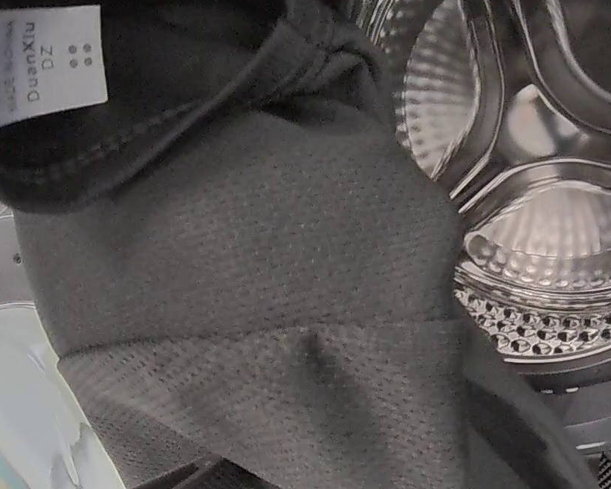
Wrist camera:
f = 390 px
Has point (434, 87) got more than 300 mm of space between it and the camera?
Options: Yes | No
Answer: Yes
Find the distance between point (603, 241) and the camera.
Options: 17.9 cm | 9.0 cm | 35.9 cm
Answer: 35.9 cm
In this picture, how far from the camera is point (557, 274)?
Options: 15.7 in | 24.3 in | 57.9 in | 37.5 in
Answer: 15.7 in
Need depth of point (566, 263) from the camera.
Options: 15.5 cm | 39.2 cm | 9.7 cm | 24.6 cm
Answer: 39.2 cm
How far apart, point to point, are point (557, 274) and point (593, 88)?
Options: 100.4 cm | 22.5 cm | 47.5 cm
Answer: 22.5 cm
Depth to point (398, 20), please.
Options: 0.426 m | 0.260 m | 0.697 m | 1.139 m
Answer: 0.426 m
